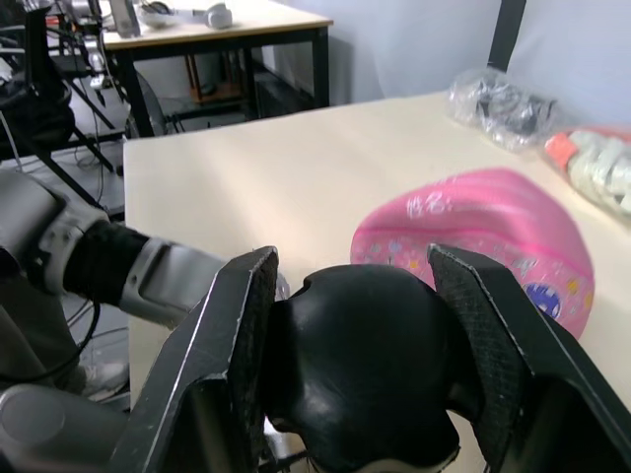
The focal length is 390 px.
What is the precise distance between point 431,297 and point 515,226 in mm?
197

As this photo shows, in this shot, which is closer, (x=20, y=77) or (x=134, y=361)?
(x=134, y=361)

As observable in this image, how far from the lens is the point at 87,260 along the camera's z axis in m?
0.273

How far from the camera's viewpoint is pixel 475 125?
0.702 m

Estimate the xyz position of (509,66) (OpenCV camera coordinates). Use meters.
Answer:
(0.453, -0.390, 0.895)

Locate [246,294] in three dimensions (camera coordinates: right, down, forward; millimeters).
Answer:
(-12, 11, 70)

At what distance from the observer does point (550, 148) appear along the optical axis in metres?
0.577

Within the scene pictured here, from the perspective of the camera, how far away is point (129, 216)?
1.706ft

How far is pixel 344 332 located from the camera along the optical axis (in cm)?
7.2

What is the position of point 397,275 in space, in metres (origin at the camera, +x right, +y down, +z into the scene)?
(0.018, 0.009, 0.087)

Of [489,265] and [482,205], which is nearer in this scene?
[489,265]

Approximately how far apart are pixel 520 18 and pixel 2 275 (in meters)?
1.024

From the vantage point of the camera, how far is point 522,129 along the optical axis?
0.628 meters

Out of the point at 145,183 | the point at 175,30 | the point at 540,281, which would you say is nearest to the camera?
the point at 540,281

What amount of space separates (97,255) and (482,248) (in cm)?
27.2

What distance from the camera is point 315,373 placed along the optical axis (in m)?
0.068

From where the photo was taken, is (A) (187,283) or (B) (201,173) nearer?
(A) (187,283)

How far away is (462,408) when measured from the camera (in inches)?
2.75

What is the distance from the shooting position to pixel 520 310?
0.065 m

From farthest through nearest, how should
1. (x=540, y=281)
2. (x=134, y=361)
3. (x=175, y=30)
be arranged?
(x=175, y=30) → (x=134, y=361) → (x=540, y=281)

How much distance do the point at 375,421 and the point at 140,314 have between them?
0.863ft

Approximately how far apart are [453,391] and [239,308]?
41mm

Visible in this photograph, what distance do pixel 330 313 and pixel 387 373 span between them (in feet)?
0.051
